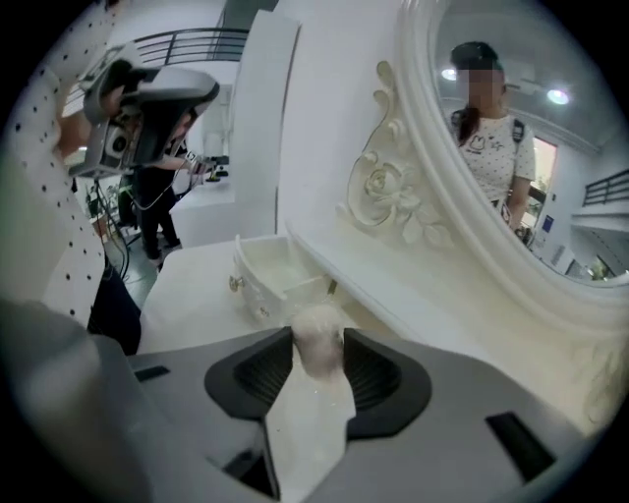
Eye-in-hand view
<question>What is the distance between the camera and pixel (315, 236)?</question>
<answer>Around 267 mm.</answer>
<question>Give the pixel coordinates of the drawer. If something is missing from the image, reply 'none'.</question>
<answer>(279, 275)</answer>
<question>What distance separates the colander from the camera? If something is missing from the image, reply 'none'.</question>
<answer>none</answer>
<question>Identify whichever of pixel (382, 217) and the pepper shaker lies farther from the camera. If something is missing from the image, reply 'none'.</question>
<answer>none</answer>
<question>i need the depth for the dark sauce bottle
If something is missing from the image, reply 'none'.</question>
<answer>none</answer>
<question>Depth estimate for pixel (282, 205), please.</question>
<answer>Around 818 mm.</answer>
